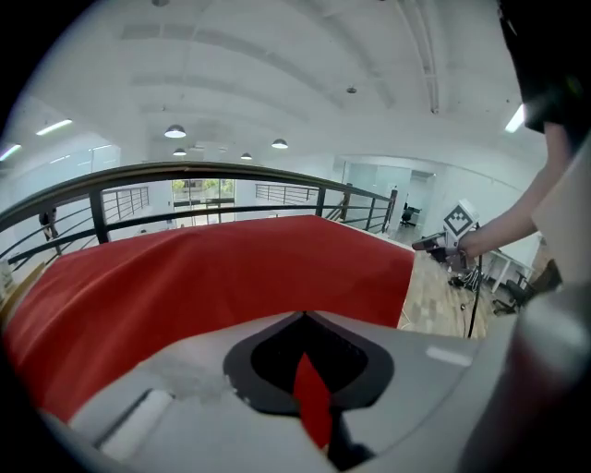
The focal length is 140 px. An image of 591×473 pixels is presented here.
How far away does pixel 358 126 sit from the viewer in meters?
3.21

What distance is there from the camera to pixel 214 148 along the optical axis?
480.5 centimetres

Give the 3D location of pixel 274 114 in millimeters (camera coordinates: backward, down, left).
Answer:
(-3752, -4326, 878)

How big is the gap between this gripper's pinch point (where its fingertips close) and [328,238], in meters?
0.43

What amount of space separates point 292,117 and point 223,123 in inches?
101.97

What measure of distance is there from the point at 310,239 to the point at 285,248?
12.3cm

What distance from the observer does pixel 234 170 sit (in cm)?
61.3

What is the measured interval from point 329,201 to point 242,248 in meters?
3.65

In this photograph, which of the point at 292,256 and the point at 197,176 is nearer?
the point at 292,256

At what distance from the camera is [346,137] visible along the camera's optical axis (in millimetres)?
3598

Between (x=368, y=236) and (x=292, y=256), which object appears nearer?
(x=292, y=256)

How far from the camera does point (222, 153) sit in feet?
17.51

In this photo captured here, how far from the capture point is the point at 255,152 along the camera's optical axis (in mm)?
6471

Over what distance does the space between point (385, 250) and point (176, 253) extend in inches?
26.99

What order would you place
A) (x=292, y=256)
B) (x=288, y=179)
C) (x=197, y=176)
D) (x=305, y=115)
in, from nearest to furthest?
1. (x=292, y=256)
2. (x=197, y=176)
3. (x=288, y=179)
4. (x=305, y=115)

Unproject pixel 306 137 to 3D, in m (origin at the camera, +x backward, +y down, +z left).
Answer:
(-4.589, -3.937, -0.219)

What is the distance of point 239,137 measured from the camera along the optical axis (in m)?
5.11

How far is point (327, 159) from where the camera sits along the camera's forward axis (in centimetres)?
436.9

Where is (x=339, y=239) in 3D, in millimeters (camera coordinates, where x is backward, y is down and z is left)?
(-529, -2, -152)

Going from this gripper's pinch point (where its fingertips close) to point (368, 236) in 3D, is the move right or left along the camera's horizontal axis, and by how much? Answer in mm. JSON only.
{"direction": "right", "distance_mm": 313}

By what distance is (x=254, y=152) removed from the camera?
21.213 feet

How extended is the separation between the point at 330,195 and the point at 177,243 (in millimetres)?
3786

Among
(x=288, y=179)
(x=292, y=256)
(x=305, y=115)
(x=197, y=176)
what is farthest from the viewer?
(x=305, y=115)

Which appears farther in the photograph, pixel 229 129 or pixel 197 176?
pixel 229 129

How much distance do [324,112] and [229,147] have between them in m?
4.49

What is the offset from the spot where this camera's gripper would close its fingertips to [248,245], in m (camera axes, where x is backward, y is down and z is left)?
(-0.286, -0.038, 0.160)
